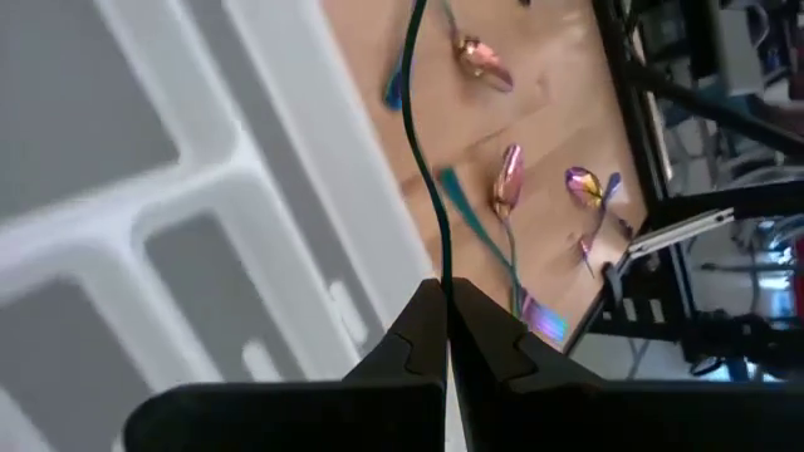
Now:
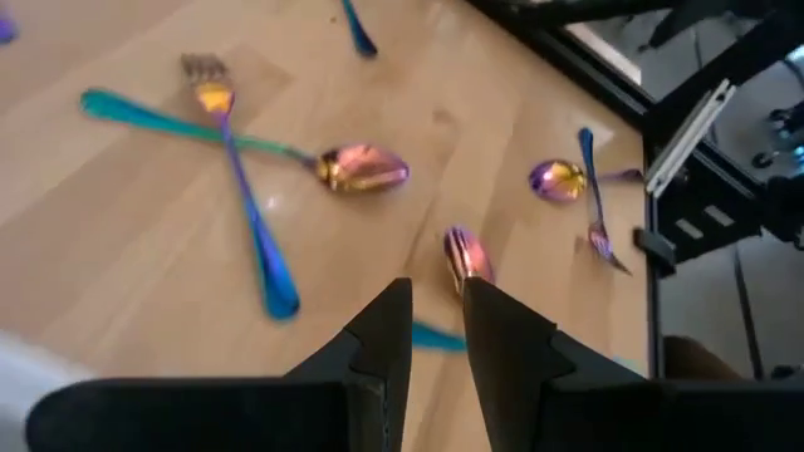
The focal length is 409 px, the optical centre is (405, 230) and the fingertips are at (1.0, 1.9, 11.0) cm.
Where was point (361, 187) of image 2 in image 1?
[478, 72]
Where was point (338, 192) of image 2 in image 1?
[461, 65]
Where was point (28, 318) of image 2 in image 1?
out of view
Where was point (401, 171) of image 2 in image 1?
[510, 83]
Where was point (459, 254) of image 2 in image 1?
[506, 167]
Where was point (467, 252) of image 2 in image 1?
[511, 173]
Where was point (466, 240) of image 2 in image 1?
[519, 161]
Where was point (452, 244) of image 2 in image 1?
[508, 156]
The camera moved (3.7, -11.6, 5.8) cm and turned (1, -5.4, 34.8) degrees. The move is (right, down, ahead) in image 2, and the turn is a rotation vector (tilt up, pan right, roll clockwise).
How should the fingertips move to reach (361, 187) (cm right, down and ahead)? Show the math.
In image 1: (478, 72)
Lens distortion: small
Corrected for the turn = (478, 72) rotated by (-1, 5.4, -34.8) degrees = (413, 54)
Disparity in y = 54 - 187 = -133 px
Pixels from centre = 54 - 230 = -176 px
Depth = (focal length · move down - pixels from centre · move ahead) / disparity = (409 · (-11.6) - (-176) · 5.8) / (-133) = (-4744.4 - (-1020.8)) / (-133) = -3723.6 / (-133) = 28.0 cm
Right of the camera = (x - centre x) · depth / focal length = (361 - 405) · 28.0 / 409 = -3.0 cm
Down from the camera = (y - centre y) · depth / focal length = (187 - 230) · 28.0 / 409 = -2.9 cm
Offset = (right, down, depth) - fingertips = (-3.0, -2.9, 28.0) - (1.0, 1.9, 11.0) = (-4.0, -4.8, 17.0) cm
Between the fingers? no
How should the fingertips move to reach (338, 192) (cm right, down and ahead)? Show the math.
In image 1: (461, 65)
Lens distortion: small
Corrected for the turn = (461, 65) rotated by (-1, 5.4, -34.8) degrees = (395, 58)
Disparity in y = 58 - 192 = -134 px
Pixels from centre = 58 - 230 = -172 px
Depth = (focal length · move down - pixels from centre · move ahead) / disparity = (409 · (-11.6) - (-172) · 5.8) / (-134) = (-4744.4 - (-997.6)) / (-134) = -3746.8 / (-134) = 28.0 cm
Right of the camera = (x - centre x) · depth / focal length = (338 - 405) · 28.0 / 409 = -4.6 cm
Down from the camera = (y - centre y) · depth / focal length = (192 - 230) · 28.0 / 409 = -2.6 cm
Offset = (right, down, depth) - fingertips = (-4.6, -2.6, 28.0) - (1.0, 1.9, 11.0) = (-5.6, -4.5, 17.0) cm
Between the fingers? no
